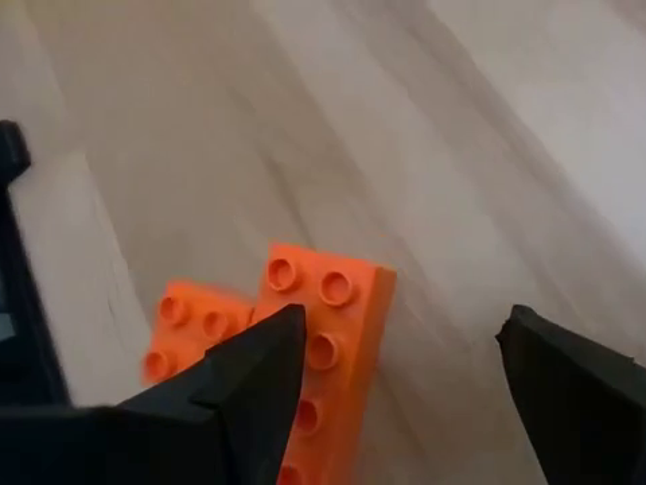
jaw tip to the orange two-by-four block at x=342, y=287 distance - 1.8 cm
